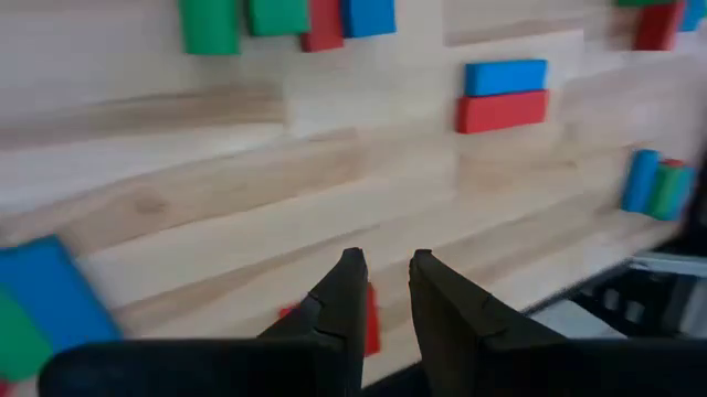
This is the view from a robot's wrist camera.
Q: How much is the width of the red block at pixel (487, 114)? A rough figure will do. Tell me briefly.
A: Around 3 cm across.
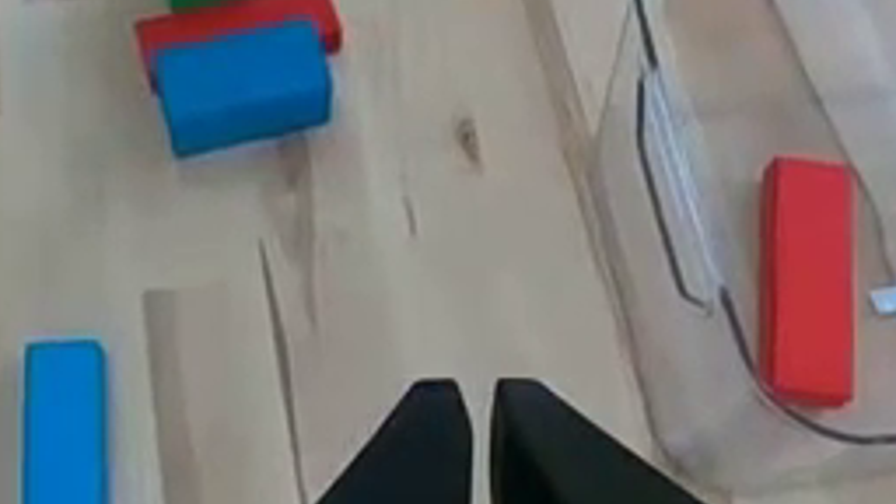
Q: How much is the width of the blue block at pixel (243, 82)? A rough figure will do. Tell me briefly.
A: Around 4 cm across.
